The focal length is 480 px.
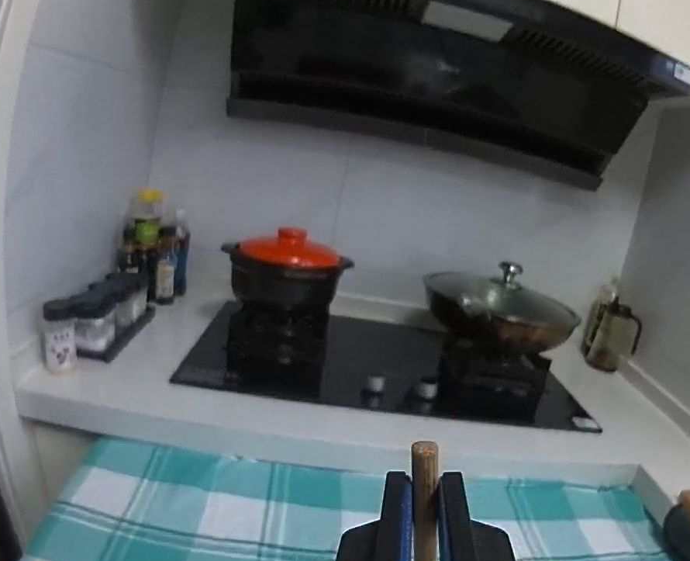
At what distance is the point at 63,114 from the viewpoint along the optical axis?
25.74 inches

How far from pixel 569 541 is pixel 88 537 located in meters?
0.624

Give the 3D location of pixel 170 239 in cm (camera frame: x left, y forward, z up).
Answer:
(39.7, 103.8, 10.3)

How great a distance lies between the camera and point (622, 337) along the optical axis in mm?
1052

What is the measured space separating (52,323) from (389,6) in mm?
776

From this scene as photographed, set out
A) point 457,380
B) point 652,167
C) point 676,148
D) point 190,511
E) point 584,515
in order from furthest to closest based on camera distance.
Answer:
point 652,167, point 676,148, point 457,380, point 584,515, point 190,511

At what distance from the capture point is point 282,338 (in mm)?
863

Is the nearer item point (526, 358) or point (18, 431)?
point (18, 431)

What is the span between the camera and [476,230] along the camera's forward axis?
3.777ft

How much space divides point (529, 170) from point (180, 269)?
84.7cm

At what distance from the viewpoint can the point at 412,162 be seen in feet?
3.648

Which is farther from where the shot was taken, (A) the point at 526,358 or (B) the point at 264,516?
(A) the point at 526,358

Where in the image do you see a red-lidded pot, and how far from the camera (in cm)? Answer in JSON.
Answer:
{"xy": [287, 275], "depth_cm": 82.0}

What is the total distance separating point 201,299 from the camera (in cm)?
111.0

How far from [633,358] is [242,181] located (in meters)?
1.058

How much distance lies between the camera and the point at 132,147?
0.968 meters

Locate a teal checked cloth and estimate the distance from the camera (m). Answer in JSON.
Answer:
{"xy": [151, 550], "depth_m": 0.443}

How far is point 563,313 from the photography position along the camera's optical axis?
2.808 ft

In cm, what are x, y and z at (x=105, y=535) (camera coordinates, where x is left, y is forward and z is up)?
(29.1, 44.7, -27.3)

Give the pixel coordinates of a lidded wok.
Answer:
(501,313)
